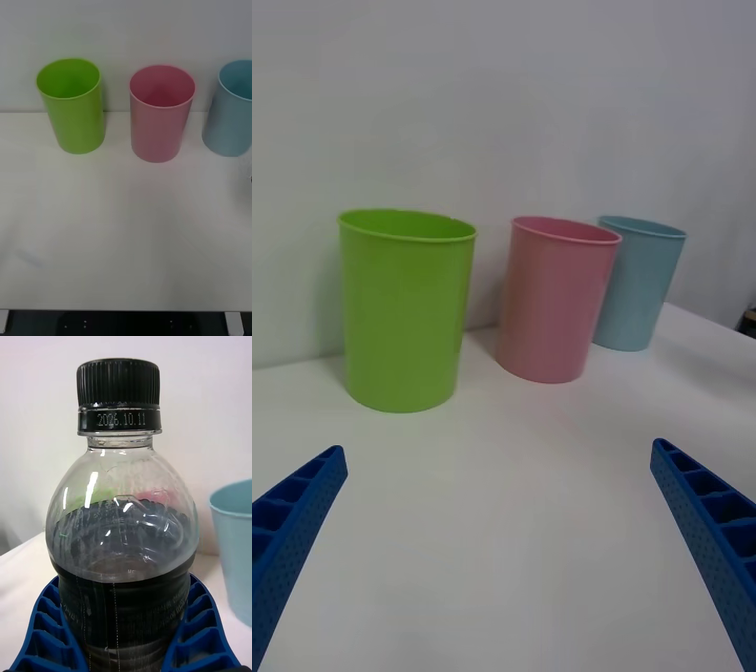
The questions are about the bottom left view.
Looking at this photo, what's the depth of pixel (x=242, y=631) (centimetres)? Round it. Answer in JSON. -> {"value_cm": 36}
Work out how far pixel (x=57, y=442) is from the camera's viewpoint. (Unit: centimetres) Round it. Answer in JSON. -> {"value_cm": 78}
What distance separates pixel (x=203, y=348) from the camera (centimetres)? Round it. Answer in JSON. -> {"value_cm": 39}
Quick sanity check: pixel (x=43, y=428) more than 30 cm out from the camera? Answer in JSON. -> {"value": true}
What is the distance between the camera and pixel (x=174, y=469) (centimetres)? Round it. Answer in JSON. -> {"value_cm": 53}
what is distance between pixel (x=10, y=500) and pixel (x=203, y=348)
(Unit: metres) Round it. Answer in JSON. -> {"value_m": 1.32}
